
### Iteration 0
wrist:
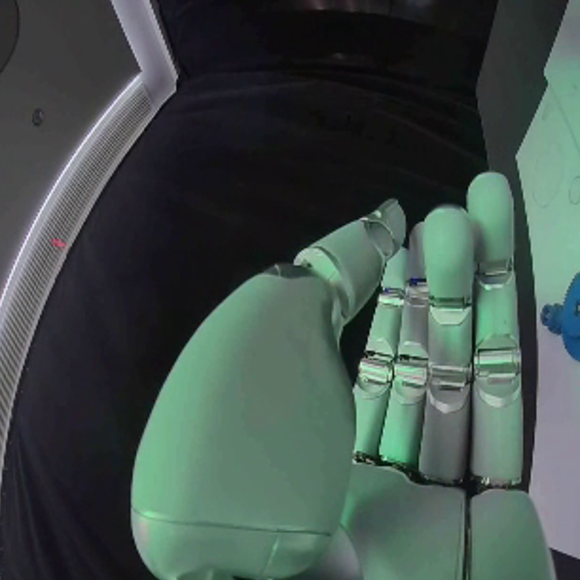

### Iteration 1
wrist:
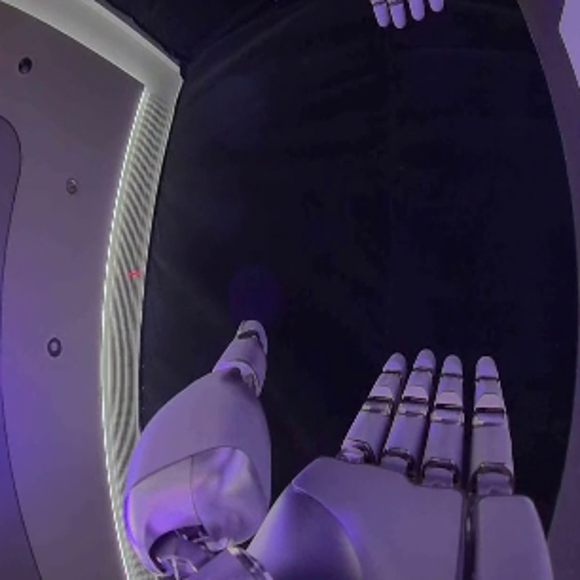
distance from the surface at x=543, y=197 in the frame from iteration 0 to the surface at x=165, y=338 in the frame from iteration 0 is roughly 88.2 centimeters
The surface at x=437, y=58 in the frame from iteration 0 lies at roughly 81.3 centimeters from the camera.
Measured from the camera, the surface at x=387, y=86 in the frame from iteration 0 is 93.6 centimeters away.
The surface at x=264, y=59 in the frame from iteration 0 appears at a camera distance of 115.6 centimeters.
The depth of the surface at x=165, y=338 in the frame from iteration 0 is 73.8 centimeters.
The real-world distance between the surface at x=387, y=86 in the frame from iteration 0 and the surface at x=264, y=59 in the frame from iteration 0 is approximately 64.4 centimeters.
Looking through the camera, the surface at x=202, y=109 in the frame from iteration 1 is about 114.1 centimeters away.
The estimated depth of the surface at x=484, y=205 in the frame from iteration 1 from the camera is 50.0 centimeters.
